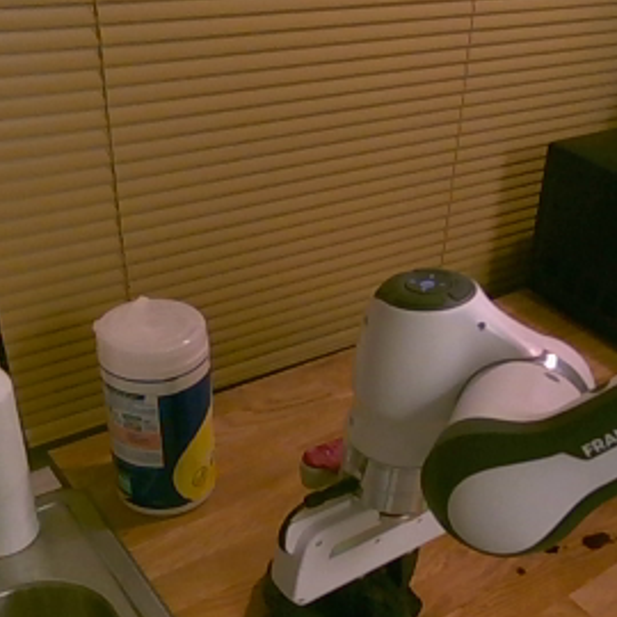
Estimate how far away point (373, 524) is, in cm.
71.4
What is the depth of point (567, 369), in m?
0.631
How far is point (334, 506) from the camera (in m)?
0.688
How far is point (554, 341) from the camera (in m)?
0.653
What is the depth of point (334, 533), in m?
0.681
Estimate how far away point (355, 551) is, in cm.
71.3
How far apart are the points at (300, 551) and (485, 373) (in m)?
0.193
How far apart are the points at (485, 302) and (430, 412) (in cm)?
8.6
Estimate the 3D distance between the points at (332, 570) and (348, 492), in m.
0.066
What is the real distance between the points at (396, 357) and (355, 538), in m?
0.167
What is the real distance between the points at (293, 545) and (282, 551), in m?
0.018
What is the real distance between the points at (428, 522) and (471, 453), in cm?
22.3
